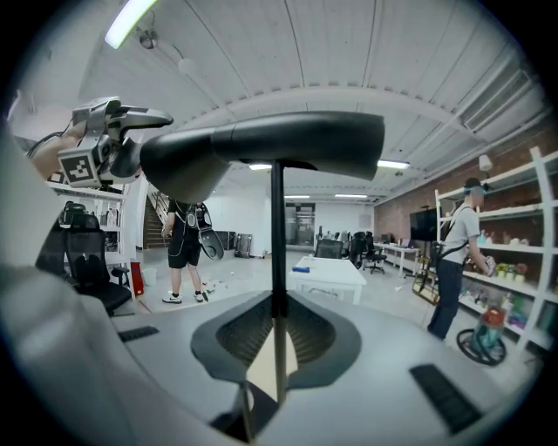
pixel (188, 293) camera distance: 170.8 cm.
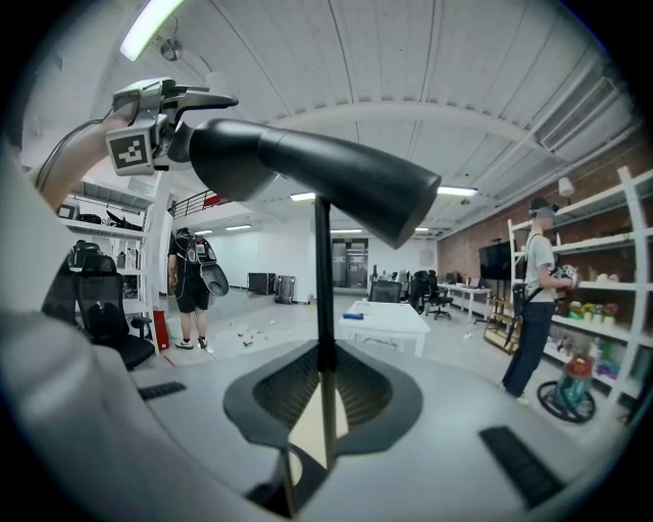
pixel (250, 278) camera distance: 450.6 cm.
